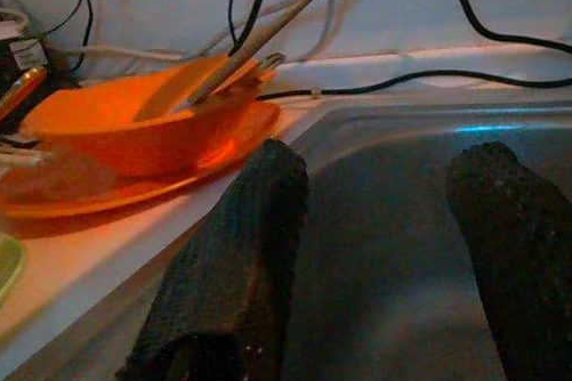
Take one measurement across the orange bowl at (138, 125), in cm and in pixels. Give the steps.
Physical size ≈ 12.1 cm
Opposite edges: (55, 144), (252, 101)
Apparent size = √((252 - 55)² + (144 - 101)²) = 202 px
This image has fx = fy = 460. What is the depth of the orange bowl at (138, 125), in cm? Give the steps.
Distance from the camera = focal length × physical size / apparent size = 460 × 12.1 / 202 = 27.6 cm
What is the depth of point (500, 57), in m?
0.404
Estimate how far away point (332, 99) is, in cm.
44.7
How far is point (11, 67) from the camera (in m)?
0.548
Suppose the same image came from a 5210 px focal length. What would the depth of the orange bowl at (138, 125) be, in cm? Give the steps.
Distance from the camera = focal length × physical size / apparent size = 5210 × 12.1 / 202 = 312.1 cm
